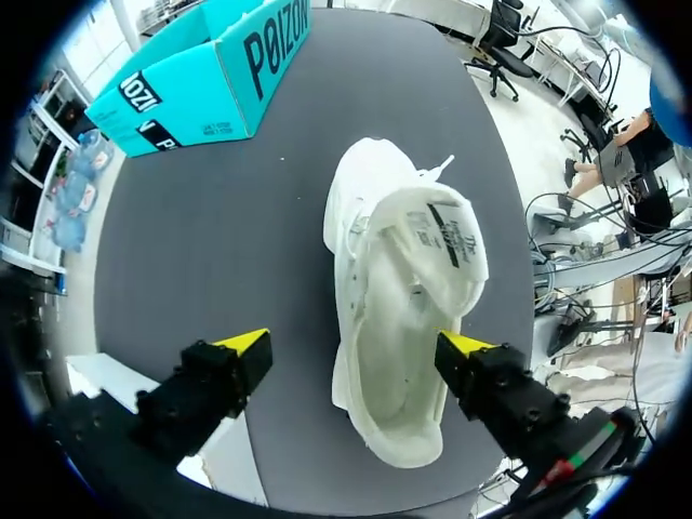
Camera-to-point at <200, 215> range? Give it in inches. A rough figure will do.
9 in
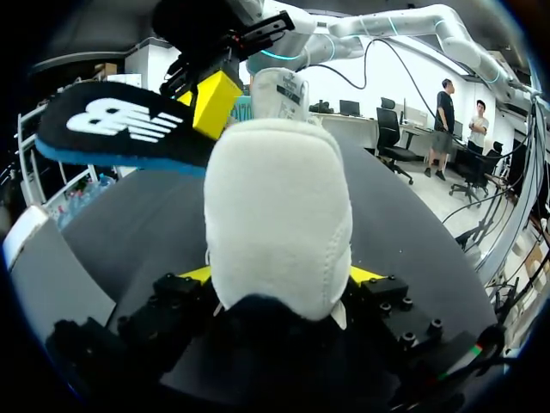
Camera-to-point at <303, 300> range? Give it in inches. A rough figure will do.
2 in
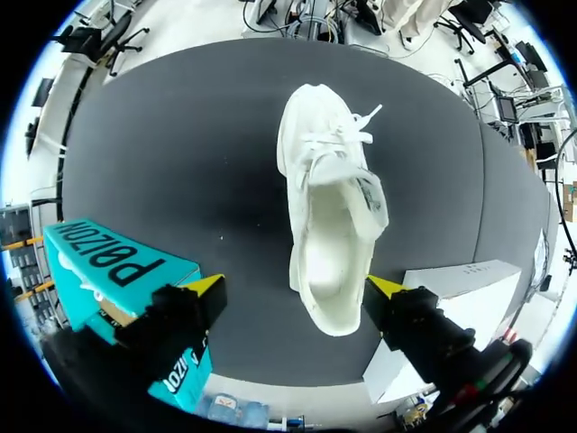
Camera-to-point at <385, 174> range? Give it in inches. A rough figure will do.
10 in
